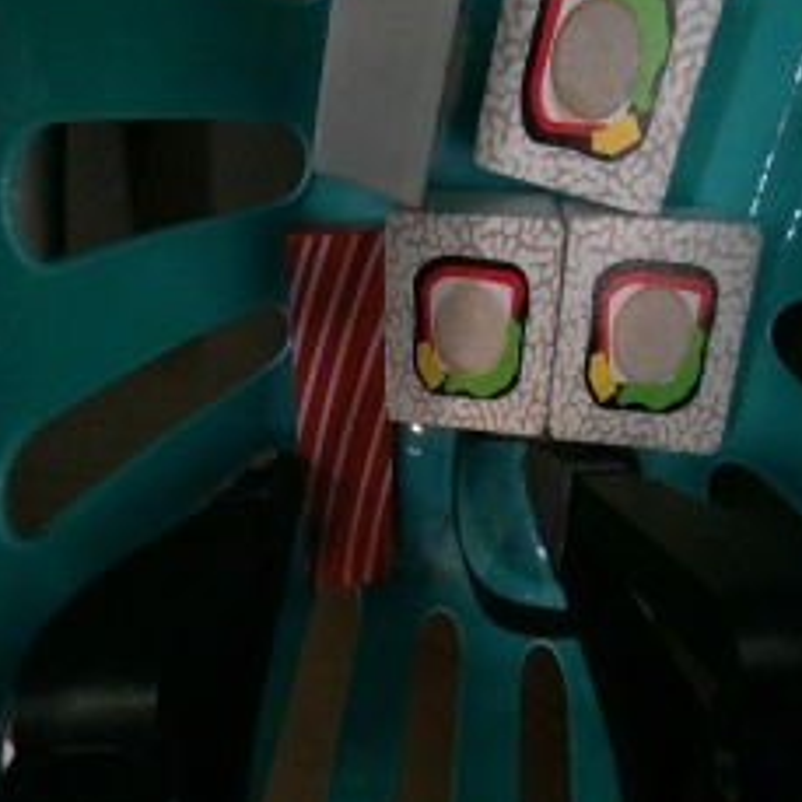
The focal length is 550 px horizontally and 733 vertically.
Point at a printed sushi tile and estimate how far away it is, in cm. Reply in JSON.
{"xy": [653, 309], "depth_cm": 11.7}
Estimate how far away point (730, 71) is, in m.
0.118
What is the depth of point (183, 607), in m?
0.080
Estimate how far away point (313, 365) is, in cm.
13.7
